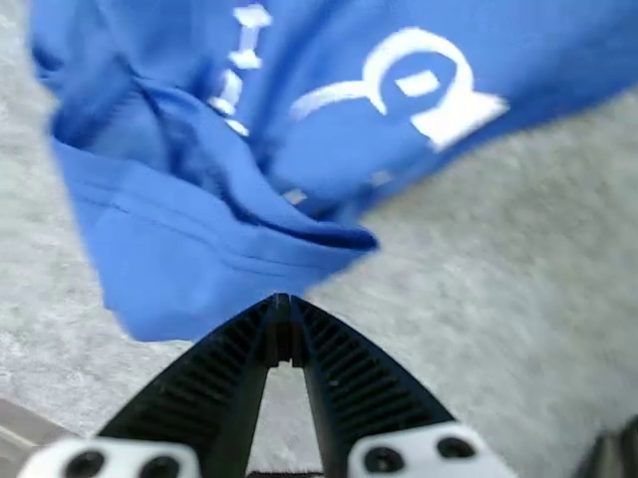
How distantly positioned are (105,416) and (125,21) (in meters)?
0.197

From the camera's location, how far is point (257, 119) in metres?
0.149

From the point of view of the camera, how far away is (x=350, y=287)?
0.208 metres

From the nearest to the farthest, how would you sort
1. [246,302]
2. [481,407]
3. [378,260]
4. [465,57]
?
[465,57]
[246,302]
[378,260]
[481,407]

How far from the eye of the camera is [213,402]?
0.090m

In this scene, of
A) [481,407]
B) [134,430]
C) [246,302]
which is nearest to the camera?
[134,430]

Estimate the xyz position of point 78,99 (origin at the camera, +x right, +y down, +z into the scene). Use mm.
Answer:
(-70, -42, 140)

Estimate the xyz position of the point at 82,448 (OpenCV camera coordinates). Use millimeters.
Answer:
(-36, 35, 73)

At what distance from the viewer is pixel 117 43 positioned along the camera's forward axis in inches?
5.71

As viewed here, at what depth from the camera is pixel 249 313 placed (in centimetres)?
12.1

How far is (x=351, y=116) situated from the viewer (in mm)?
135

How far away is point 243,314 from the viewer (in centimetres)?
12.0

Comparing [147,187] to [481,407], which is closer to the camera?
[147,187]

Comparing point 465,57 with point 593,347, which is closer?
point 465,57

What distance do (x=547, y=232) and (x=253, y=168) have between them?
0.137m

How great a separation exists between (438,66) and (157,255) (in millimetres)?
101

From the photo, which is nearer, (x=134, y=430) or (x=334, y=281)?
(x=134, y=430)

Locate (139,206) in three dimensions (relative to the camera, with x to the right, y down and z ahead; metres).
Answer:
(-0.052, -0.008, 0.141)

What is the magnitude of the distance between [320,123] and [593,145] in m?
0.120

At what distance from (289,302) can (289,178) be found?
0.037 metres

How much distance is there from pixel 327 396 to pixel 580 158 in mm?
156

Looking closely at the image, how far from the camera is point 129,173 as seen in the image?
13.9cm

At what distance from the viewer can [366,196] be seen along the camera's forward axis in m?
0.159
